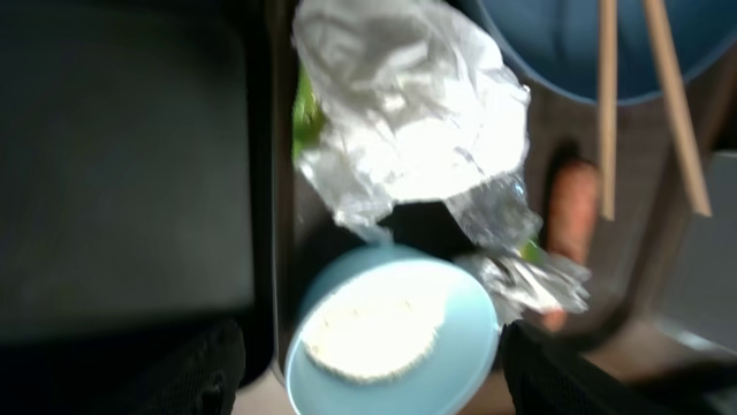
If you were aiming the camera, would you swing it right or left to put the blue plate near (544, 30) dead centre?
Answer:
Right
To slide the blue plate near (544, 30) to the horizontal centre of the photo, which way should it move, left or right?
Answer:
Left
